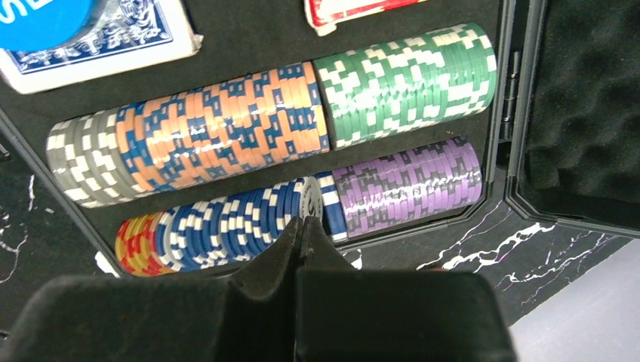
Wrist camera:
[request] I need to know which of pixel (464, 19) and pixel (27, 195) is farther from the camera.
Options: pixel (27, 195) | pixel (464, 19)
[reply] pixel (27, 195)
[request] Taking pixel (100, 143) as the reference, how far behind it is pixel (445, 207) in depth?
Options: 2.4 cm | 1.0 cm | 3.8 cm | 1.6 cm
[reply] 3.8 cm
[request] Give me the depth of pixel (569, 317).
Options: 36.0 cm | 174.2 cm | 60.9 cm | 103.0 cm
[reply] 36.0 cm
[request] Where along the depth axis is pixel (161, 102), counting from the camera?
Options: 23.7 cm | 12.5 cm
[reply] 12.5 cm
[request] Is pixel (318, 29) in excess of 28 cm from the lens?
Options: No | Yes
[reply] No
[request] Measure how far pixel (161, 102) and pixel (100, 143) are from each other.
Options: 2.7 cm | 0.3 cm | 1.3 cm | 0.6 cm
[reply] 2.7 cm
